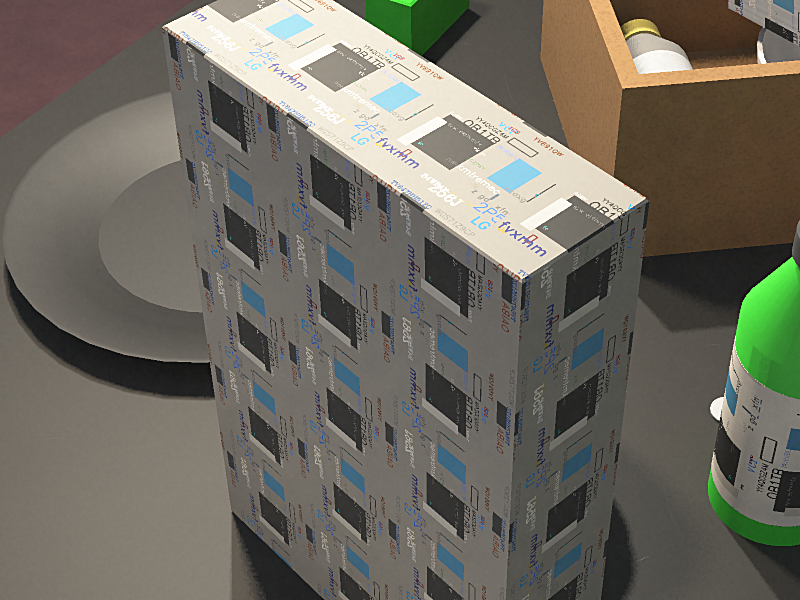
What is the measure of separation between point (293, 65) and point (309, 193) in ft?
0.151

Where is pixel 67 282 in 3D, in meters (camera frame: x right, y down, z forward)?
(-0.184, -0.010, 0.868)

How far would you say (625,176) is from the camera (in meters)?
0.851

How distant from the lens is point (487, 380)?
51.3cm

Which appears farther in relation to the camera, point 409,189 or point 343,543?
point 343,543

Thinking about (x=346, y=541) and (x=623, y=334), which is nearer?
(x=623, y=334)

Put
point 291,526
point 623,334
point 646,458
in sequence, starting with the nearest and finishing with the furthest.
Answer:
point 623,334, point 291,526, point 646,458

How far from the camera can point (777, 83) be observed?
819 mm

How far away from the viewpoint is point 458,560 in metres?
0.596

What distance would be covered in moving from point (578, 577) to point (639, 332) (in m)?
0.257

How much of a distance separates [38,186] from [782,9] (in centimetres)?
44.6

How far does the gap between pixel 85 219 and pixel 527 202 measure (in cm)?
47.5

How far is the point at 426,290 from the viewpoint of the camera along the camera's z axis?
51.6 centimetres

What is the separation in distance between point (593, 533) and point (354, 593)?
136 mm

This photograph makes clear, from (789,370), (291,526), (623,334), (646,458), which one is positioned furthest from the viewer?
(646,458)

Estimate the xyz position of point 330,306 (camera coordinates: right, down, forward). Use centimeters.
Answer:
(-2.6, 0.2, 57.5)

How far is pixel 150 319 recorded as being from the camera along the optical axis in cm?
85.0

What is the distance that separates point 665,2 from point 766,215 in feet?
0.625

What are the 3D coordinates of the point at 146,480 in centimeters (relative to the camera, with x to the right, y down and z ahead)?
(-12.6, 9.0, 78.0)

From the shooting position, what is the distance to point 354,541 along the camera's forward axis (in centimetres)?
66.5

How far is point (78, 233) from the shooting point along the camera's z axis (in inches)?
35.62

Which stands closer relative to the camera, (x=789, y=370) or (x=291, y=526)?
(x=789, y=370)

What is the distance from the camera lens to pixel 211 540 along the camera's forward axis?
753 mm
